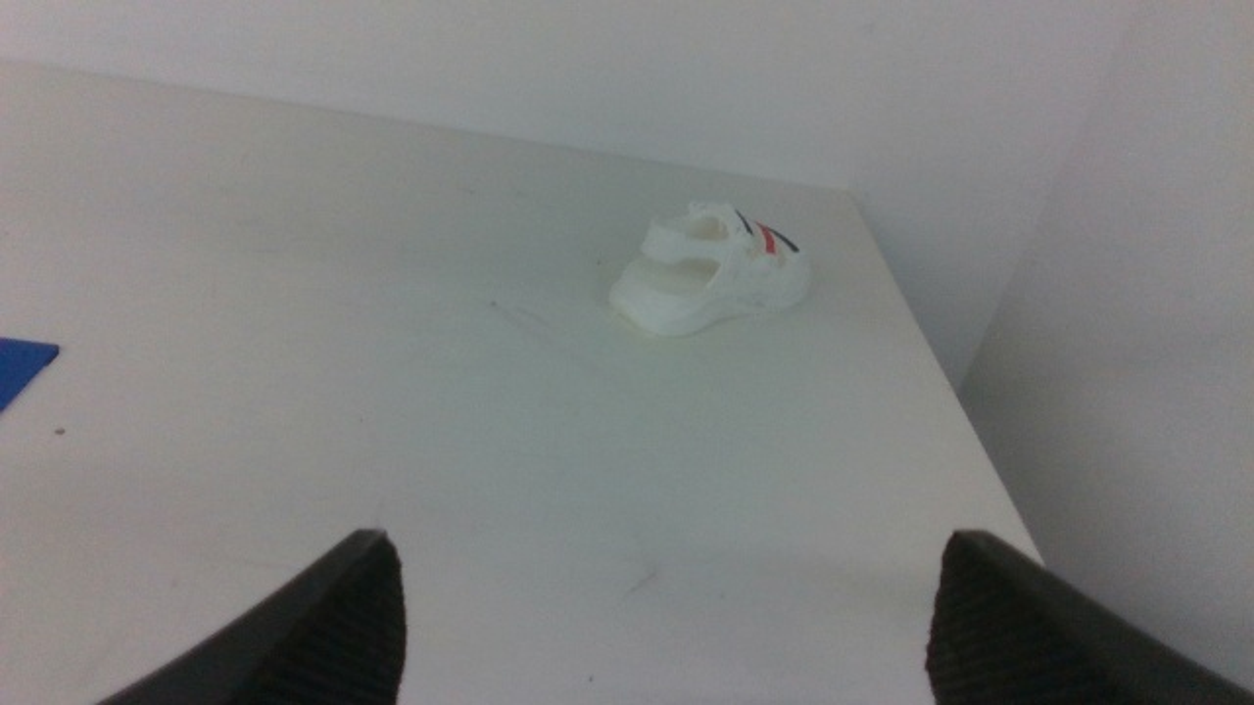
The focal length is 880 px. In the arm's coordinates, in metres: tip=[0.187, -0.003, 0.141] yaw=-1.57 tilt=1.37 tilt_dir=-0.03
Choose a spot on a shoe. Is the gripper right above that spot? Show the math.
Shoe: pixel (710, 273)
Going straight down, the gripper lands: below the picture
Gap right in the picture ≈ 0.055 m
Gap up in the picture ≈ 0.346 m
Picture right, in the arm's axes = (cos(yaw), sin(yaw)) = (cos(-1.57), sin(-1.57)) = (0.001, -1.000)
Picture up, in the arm's axes = (-sin(yaw), cos(yaw)) = (1.000, 0.001)
Move = gap right × picture right + gap up × picture up = 0.055 × (0.001, -1.000) + 0.346 × (1.000, 0.001) = (0.346, -0.055) m
New position = tip + move = (0.187, -0.003) + (0.346, -0.055) = (0.533, -0.058) m
Length of the move = √(0.346² + (-0.055)²) = 0.350 m
Lined up (within 0.02 m)? 0.350 ≥ 0.02, so no
